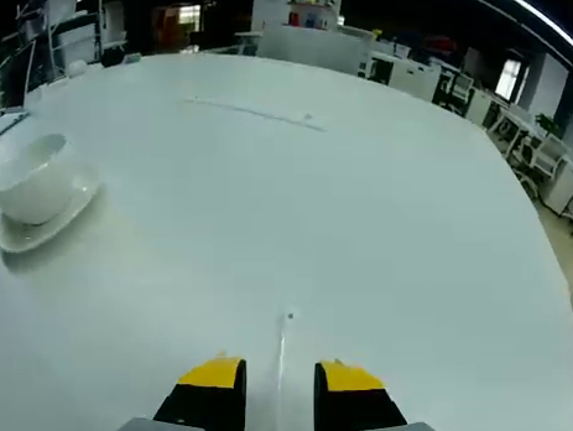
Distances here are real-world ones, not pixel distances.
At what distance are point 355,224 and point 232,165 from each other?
0.149 meters

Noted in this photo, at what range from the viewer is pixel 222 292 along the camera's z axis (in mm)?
170

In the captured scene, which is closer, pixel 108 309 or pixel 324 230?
pixel 108 309

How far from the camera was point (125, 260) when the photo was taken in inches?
6.97

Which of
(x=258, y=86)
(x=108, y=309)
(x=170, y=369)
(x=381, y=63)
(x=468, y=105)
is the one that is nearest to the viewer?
(x=170, y=369)

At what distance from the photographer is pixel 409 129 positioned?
47.0 cm

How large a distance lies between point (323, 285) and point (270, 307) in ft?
0.142

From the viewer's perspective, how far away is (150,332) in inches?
5.51

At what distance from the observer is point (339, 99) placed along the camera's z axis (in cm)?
53.8

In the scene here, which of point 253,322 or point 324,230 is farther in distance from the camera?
point 324,230

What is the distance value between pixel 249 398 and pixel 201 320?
59mm

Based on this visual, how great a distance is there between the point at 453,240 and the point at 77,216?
39.4 cm

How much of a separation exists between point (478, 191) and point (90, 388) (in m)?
0.510

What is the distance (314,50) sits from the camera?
0.912m

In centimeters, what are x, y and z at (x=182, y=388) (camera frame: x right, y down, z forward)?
(-3.7, 6.0, 7.2)

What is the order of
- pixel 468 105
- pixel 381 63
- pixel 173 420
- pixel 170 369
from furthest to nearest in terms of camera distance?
1. pixel 468 105
2. pixel 381 63
3. pixel 170 369
4. pixel 173 420

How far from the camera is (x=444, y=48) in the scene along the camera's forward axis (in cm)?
357.9

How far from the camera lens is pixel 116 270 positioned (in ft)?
0.555

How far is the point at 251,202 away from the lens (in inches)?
9.54

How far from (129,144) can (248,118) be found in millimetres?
187

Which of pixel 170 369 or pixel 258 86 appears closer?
pixel 170 369

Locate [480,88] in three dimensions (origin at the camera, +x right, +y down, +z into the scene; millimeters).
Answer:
(3904, -2669, 3736)

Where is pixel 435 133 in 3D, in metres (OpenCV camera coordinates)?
(0.328, -0.189, 0.495)
